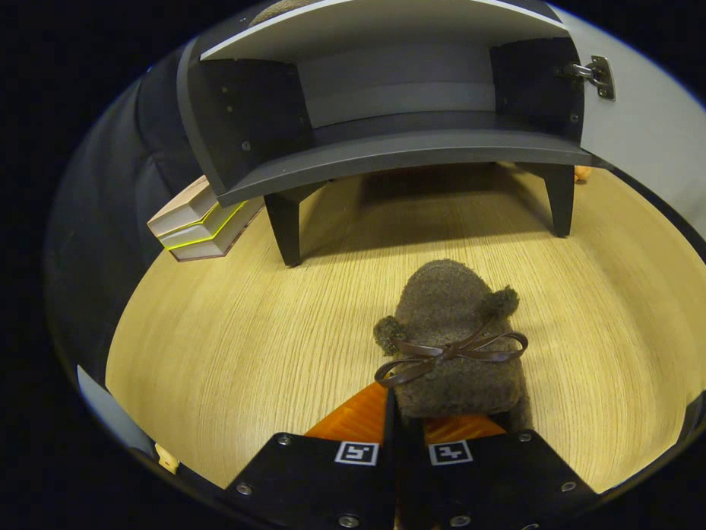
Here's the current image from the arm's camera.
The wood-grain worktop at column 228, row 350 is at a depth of 221 millimetres.
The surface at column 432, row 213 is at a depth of 298 millimetres.
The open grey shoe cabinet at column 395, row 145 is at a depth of 170 millimetres.
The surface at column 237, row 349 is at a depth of 220 millimetres.
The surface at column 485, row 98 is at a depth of 299 millimetres.
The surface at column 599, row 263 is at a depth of 162 millimetres.
